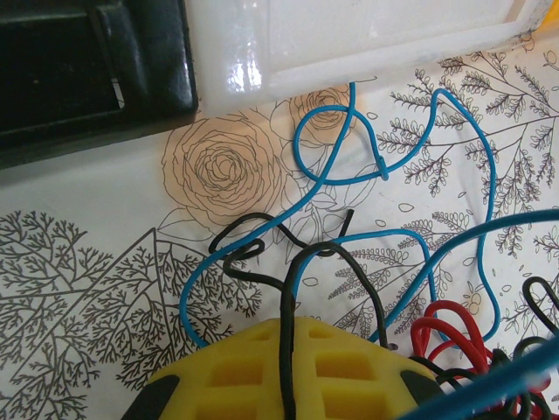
Input: So which is further, point (x=253, y=143) or point (x=14, y=255)?
Output: point (x=253, y=143)
Input: camera-to-point (x=448, y=161) minus camera-to-point (x=222, y=332)? Report lengths in cm. Number only.
Output: 3.6
Input: Estimate depth: point (x=176, y=354). Report lengths in cm. Number only.
Output: 9.7
Input: what is distance of point (x=186, y=139) to the camera
Report lengths in cm. Number only.
Output: 10.4
